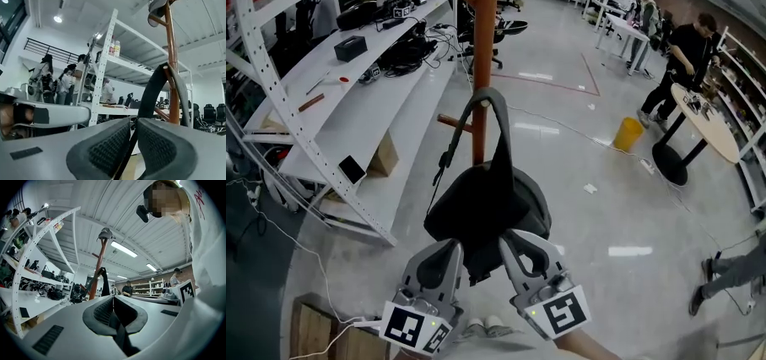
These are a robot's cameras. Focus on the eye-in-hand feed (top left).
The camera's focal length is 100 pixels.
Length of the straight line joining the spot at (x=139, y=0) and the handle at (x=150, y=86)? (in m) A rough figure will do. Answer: About 1.99 m
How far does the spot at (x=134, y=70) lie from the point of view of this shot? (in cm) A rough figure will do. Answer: About 94 cm
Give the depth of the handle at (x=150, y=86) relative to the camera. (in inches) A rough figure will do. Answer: About 10 in
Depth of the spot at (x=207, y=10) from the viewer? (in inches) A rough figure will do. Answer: About 40 in
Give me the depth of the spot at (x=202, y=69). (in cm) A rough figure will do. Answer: About 327 cm
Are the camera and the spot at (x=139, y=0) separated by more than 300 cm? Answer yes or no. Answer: No
